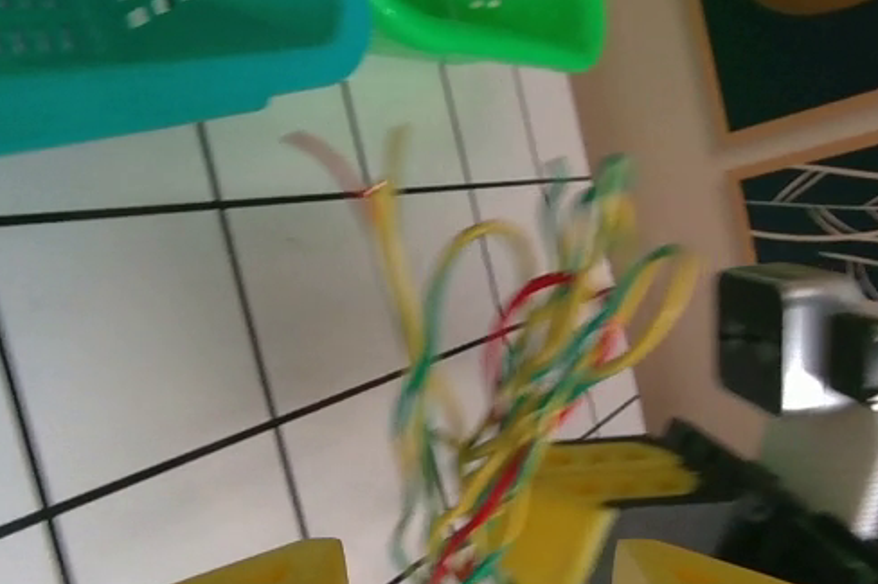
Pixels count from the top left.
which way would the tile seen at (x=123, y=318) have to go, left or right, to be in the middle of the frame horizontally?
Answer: Right
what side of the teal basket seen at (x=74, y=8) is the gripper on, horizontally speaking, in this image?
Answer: Right
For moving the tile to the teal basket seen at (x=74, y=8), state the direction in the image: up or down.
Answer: Up
